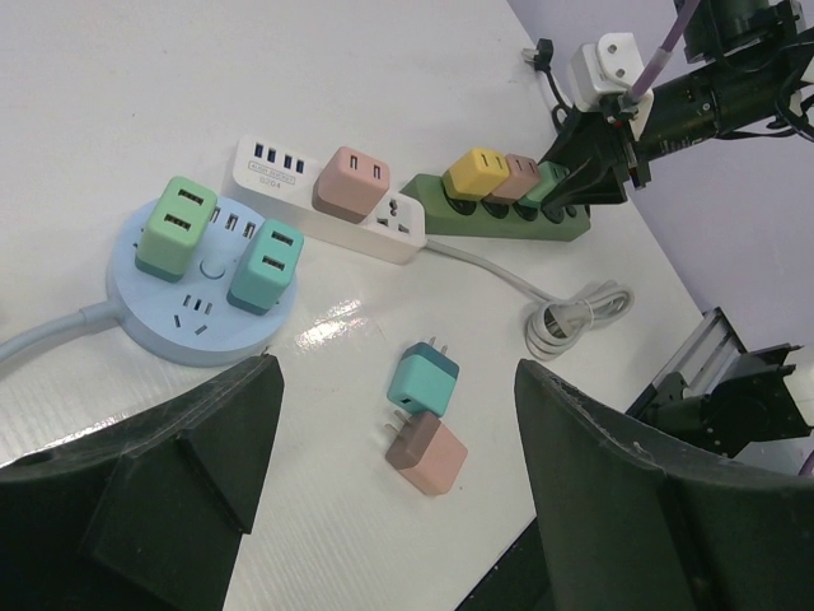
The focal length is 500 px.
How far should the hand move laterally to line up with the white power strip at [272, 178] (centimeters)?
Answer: I'd say 9.6 centimeters left.
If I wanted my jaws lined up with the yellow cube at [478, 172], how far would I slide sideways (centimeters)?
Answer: For the yellow cube at [478, 172]: 5.6 centimeters right.
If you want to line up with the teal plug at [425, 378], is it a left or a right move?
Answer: right
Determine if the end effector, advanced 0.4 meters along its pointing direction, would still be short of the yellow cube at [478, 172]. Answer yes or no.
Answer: no
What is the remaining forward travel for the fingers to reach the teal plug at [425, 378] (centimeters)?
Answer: The teal plug at [425, 378]: 10.8 centimeters.
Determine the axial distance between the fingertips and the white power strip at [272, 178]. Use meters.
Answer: I'd say 0.207 meters.
